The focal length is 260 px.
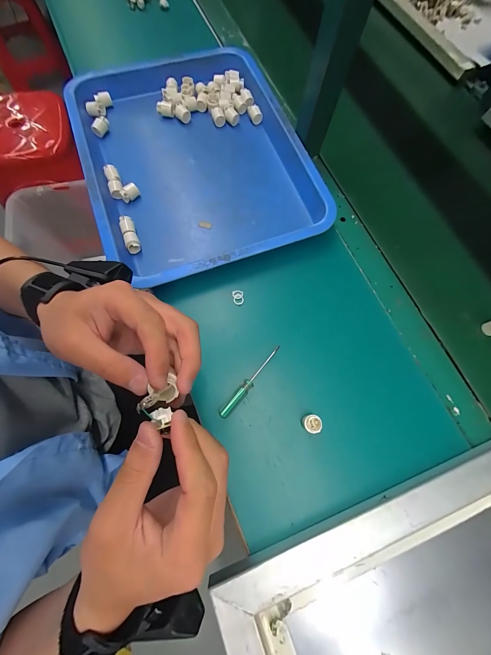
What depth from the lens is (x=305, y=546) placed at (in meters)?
0.282

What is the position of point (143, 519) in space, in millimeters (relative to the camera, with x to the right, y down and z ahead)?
(-62, 116, 158)

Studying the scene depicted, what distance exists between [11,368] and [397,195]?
625 mm

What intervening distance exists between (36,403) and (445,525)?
0.497 meters

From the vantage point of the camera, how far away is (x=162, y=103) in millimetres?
467

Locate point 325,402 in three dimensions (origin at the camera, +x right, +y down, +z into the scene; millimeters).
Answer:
(110, 103, 358)

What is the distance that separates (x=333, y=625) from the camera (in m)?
0.281

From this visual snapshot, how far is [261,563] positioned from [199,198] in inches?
19.38

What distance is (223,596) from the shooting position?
0.867ft

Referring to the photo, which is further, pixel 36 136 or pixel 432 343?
pixel 36 136

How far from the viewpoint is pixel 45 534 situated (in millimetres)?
259

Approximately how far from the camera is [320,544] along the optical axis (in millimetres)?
282

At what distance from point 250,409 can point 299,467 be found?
0.091m

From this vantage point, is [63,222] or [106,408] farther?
[63,222]

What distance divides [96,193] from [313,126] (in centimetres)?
36.1

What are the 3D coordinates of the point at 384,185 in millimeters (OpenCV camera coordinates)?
(254, -258, 478)

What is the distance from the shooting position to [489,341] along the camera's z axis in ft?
1.383

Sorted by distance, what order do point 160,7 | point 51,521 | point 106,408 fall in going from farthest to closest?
1. point 160,7
2. point 106,408
3. point 51,521

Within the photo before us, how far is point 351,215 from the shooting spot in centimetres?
43.7

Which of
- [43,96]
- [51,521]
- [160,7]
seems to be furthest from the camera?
[43,96]

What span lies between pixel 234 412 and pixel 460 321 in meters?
0.392

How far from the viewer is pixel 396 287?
1.322ft
